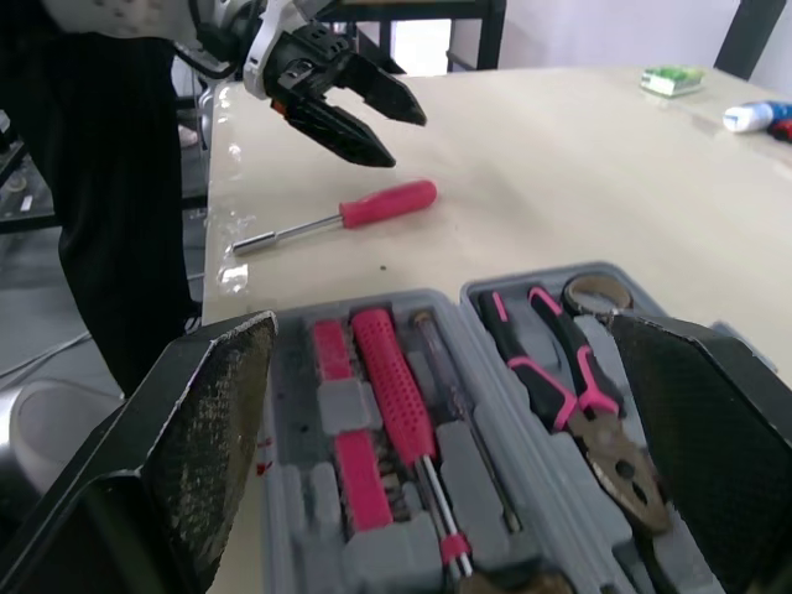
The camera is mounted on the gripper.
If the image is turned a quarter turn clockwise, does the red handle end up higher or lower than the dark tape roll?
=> Higher.
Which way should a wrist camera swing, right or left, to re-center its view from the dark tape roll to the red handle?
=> Left.
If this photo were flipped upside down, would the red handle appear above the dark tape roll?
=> No.
